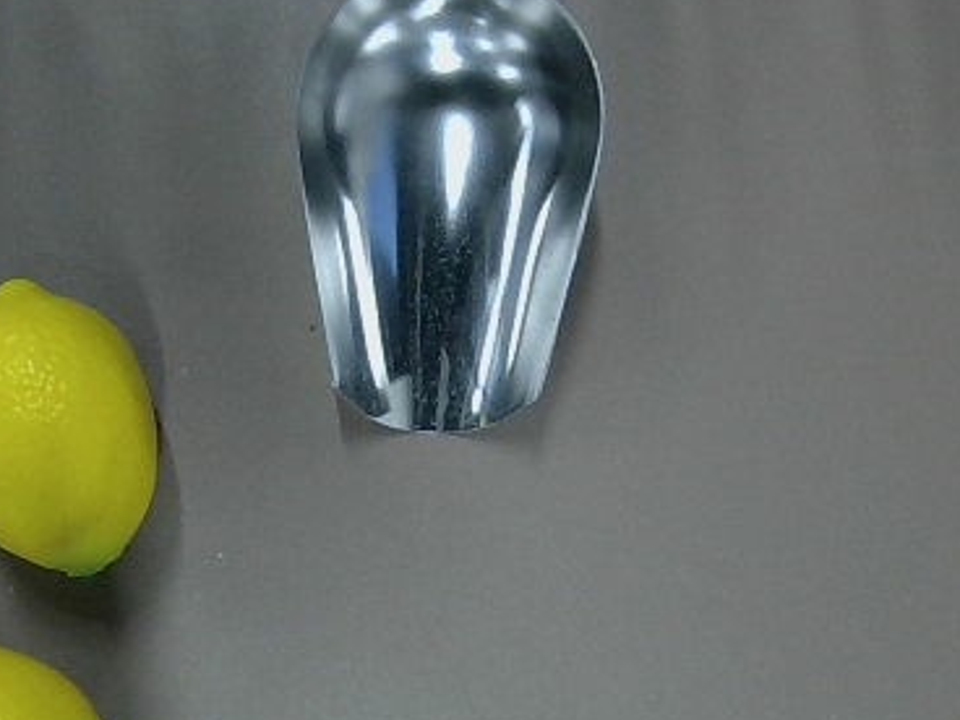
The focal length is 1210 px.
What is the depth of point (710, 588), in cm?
41.8
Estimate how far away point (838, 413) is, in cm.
42.0
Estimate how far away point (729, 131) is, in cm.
41.9
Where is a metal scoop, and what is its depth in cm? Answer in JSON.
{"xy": [450, 105], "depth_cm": 37.9}
